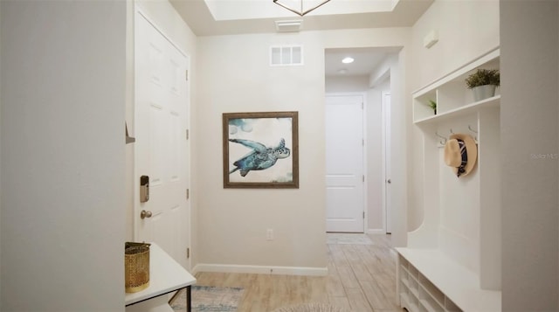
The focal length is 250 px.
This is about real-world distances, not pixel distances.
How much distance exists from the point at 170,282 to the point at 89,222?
20.0 inches

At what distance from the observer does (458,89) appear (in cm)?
179

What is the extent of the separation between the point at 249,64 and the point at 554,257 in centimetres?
271

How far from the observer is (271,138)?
277 cm

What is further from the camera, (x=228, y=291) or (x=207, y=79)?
(x=207, y=79)

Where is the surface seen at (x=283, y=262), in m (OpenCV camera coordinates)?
(0.04, 1.17, 2.76)

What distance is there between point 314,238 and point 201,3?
100 inches

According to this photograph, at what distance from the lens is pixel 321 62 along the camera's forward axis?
108 inches

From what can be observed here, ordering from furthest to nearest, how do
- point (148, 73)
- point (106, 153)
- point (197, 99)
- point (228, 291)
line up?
point (197, 99), point (228, 291), point (148, 73), point (106, 153)

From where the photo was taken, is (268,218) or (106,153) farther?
(268,218)

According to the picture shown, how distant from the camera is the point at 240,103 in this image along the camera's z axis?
2.81m

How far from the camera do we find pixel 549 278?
2.41 feet

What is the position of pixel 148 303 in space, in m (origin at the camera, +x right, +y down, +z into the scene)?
(-0.56, 0.63, 1.08)

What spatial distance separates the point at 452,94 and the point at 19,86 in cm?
224

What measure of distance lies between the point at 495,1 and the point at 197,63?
8.54 ft

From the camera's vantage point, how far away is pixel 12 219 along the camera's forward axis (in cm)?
66

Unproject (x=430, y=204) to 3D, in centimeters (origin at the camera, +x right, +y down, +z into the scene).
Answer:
(123, 40, 206)

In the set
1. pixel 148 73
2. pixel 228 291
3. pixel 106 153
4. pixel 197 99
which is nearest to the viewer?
pixel 106 153

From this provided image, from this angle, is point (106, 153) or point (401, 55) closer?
point (106, 153)

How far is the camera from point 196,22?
2.57 metres

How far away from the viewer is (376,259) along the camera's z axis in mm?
3213

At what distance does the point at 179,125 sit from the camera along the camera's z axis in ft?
7.89

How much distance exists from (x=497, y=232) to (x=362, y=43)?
2120 mm
